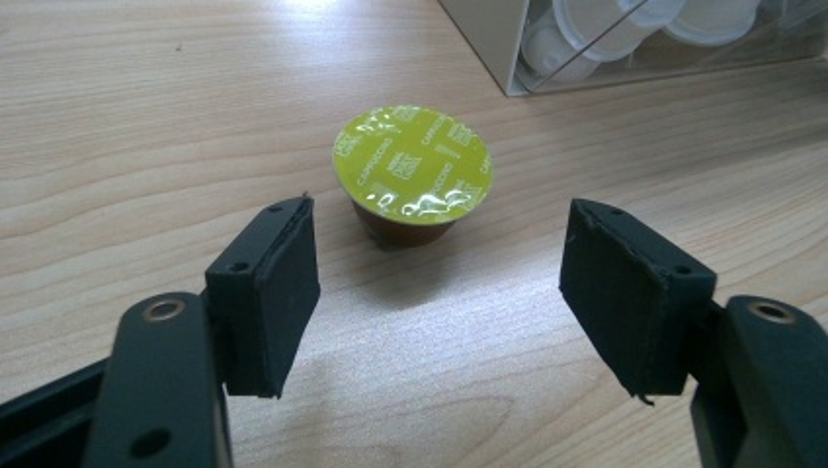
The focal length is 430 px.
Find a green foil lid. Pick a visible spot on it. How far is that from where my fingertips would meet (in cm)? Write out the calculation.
Where the fingertips would meet: pixel (451, 241), depth ~ 11.2 cm
Green foil lid: pixel (413, 164), depth ~ 13.7 cm
Ahead = object depth - fingertip depth = 13.7 - 11.2 = 2.5 cm
Right of the fingertips ~ -1.0 cm
Down from the fingertips ~ -2.4 cm
Total distance = sqrt(ahead**2 + right**2 + down**2) = sqrt(2.5**2 + (-1.0)**2 + (-2.4)**2) = 3.6 cm
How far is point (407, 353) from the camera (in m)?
0.14
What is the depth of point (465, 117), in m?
0.21
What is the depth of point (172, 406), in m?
0.05
